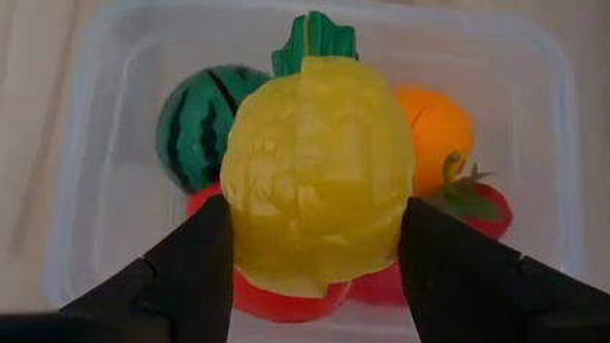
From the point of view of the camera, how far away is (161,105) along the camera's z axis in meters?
0.242

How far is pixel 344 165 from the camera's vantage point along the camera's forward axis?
3.71 inches

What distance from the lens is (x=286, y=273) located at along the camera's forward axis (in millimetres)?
102

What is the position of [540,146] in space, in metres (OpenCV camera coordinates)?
(0.125, -0.014, 0.262)

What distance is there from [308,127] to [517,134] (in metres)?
0.200

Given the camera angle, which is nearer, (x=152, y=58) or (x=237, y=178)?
(x=237, y=178)

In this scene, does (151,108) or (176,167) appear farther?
(151,108)

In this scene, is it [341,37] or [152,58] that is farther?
[152,58]

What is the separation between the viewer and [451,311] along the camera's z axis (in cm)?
8.2

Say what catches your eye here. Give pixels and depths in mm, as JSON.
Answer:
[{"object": "yellow pineapple", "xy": [317, 172], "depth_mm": 94}]

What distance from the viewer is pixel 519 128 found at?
0.859 ft

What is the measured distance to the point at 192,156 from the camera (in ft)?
0.605

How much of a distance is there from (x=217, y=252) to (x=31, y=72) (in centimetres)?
21.0

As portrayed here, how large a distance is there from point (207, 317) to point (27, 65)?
0.219 m

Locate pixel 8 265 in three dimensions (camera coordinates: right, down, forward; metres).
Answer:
(-0.144, 0.046, 0.224)

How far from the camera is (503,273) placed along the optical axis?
0.072 metres

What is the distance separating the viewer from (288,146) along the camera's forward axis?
96 millimetres

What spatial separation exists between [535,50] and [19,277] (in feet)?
0.807
